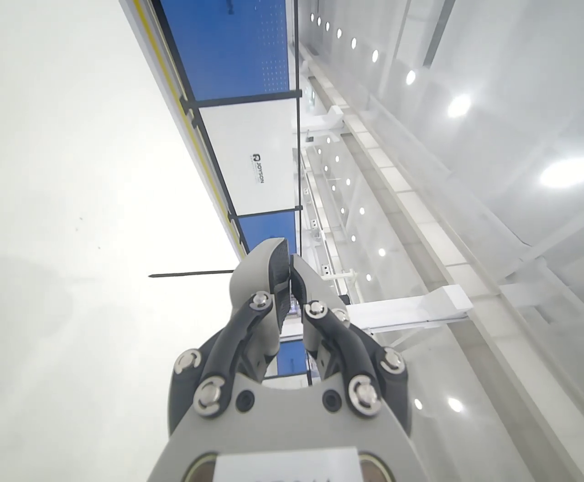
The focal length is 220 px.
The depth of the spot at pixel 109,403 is 0.18 meters.
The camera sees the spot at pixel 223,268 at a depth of 0.56 meters.
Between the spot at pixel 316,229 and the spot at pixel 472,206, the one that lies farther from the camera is the spot at pixel 316,229.
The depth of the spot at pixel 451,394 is 3.10 meters.
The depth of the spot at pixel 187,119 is 1.90 meters.
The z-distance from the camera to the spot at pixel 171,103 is 1.65 meters.
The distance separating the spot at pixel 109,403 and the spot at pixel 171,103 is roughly 2.14 meters.
